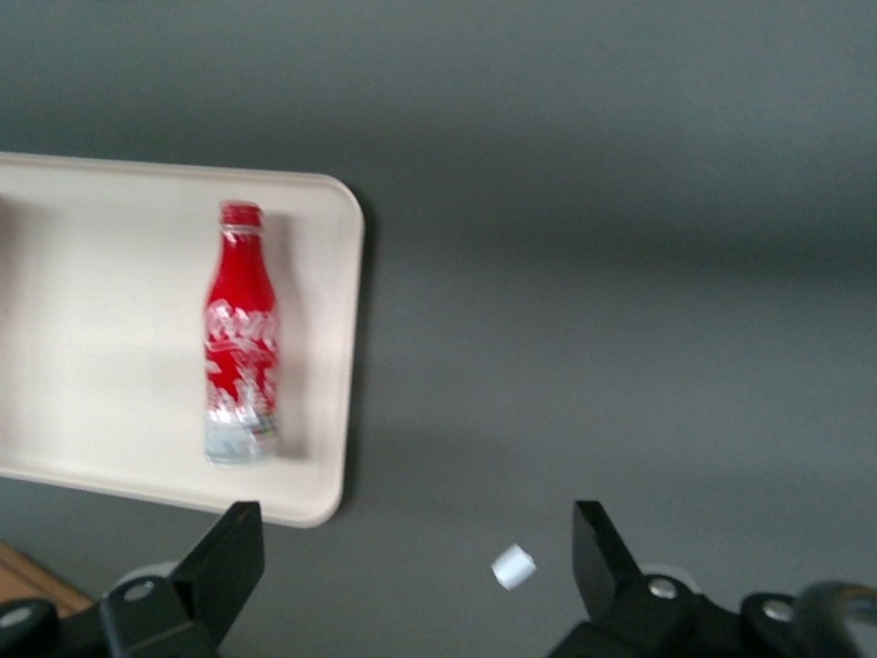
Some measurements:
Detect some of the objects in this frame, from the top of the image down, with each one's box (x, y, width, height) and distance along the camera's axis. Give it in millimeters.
- white tray: [0, 154, 363, 372]; 431 mm
- red bottle: [204, 202, 76, 263]; 377 mm

